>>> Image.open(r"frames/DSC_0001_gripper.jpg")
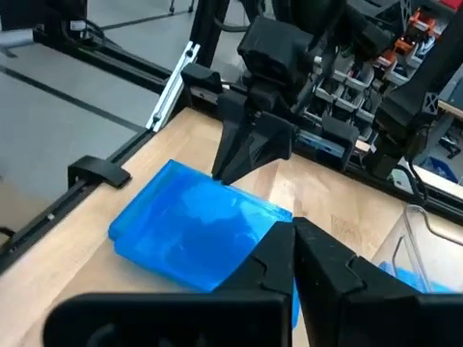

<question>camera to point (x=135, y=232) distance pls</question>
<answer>29.5 cm.</answer>
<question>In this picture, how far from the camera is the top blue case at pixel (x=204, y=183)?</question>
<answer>37.7 cm.</answer>
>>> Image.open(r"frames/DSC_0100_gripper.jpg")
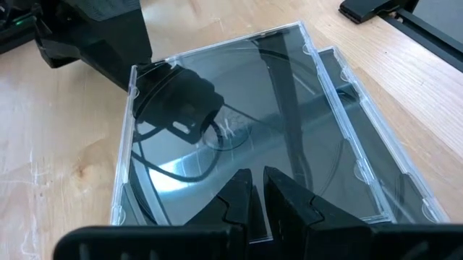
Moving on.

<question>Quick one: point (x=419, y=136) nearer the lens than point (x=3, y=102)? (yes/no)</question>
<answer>Yes.</answer>
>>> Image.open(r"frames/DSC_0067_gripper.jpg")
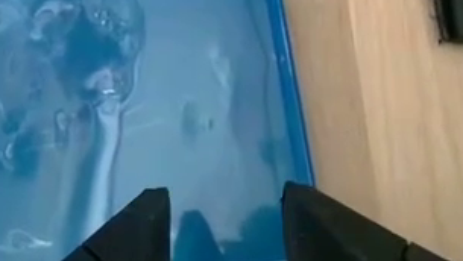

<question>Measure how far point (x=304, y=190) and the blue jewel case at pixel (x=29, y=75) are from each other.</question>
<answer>8.8 cm.</answer>
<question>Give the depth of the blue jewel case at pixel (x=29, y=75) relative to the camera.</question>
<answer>14.1 cm.</answer>
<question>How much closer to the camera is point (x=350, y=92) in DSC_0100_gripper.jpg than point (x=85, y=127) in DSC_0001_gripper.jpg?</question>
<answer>161.8 cm.</answer>
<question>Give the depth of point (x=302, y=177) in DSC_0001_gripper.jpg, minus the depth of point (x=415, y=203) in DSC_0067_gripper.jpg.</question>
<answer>36.7 cm.</answer>
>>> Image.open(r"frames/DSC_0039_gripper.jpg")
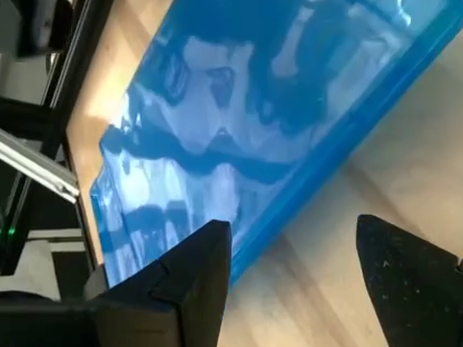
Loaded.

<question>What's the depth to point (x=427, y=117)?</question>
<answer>12.1 cm.</answer>
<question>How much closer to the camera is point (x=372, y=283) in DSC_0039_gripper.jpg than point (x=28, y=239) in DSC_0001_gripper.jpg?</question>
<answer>19.3 cm.</answer>
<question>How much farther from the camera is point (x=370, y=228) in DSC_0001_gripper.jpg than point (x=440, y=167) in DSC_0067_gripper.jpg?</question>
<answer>31.1 cm.</answer>
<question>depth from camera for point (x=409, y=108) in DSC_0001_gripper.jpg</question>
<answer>46.8 cm.</answer>
